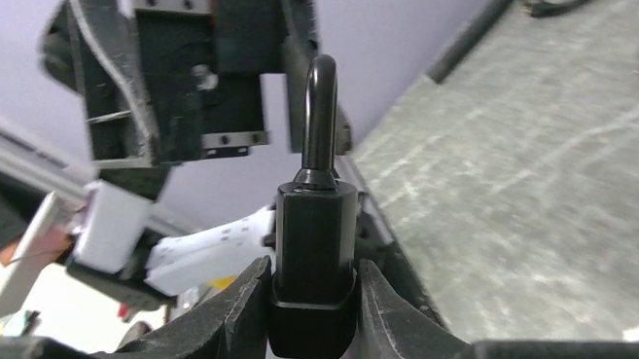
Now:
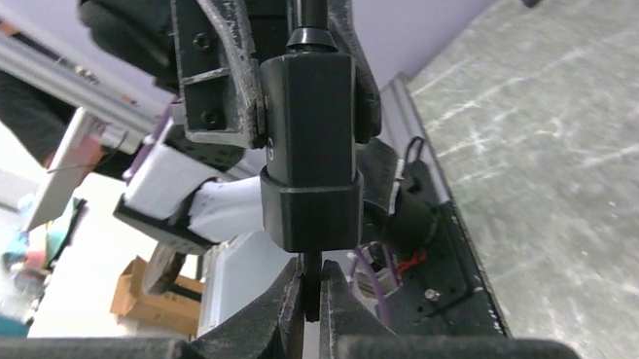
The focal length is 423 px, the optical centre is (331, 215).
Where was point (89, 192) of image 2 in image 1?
[44, 301]
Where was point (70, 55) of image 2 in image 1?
[45, 148]
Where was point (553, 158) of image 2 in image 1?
[469, 191]
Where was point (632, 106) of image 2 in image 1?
[519, 143]
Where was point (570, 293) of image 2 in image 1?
[495, 293]
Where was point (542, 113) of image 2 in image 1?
[457, 159]
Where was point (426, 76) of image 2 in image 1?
[365, 146]
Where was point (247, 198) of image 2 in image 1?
[212, 253]
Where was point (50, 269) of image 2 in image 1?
out of view
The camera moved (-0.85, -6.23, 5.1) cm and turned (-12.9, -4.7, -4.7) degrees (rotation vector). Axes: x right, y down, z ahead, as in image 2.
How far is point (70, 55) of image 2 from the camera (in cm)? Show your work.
In image 1: (45, 148)
Lens distortion: small
Without the rotation = (45, 148) rotated by (12.9, 4.7, 4.7) degrees = (86, 28)
Shift in y = 28 - 55 = -27 px
Pixels from centre = 28 - 215 = -187 px
Depth = (focal length * move down - pixels from centre * move ahead) / shift = (423 * (-6.23) - (-187) * 5.1) / (-27) = (-2635.29 - (-953.7)) / (-27) = -1681.59 / (-27) = 62.3 cm
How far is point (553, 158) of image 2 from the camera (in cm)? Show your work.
In image 1: (469, 191)
Lens distortion: small
Without the rotation = (469, 191) rotated by (12.9, 4.7, 4.7) degrees = (520, 104)
Shift in y = 104 - 158 = -54 px
Pixels from centre = 104 - 215 = -111 px
Depth = (focal length * move down - pixels from centre * move ahead) / shift = (423 * (-6.23) - (-111) * 5.1) / (-54) = (-2635.29 - (-566.1)) / (-54) = -2069.19 / (-54) = 38.3 cm
